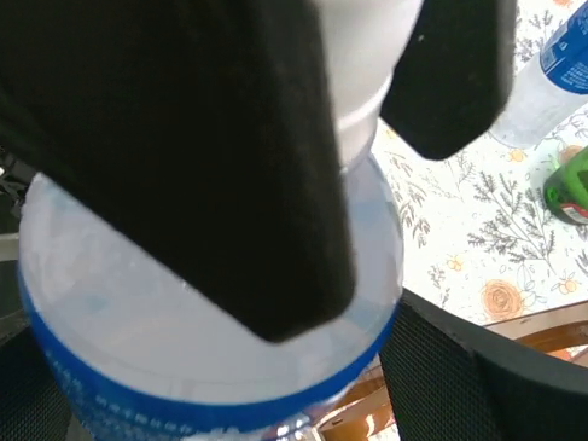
How far should you strafe to line up with the blue label seen at (581,58)? 10.8in right
How far must the end effector move forward until its tips are level with the green bottle? 8.4in
Distance the end effector must still advance to draw level with the blue label seen at (581,58)? 10.4in
Do you need to move left to be aligned with the green bottle? True or false? false
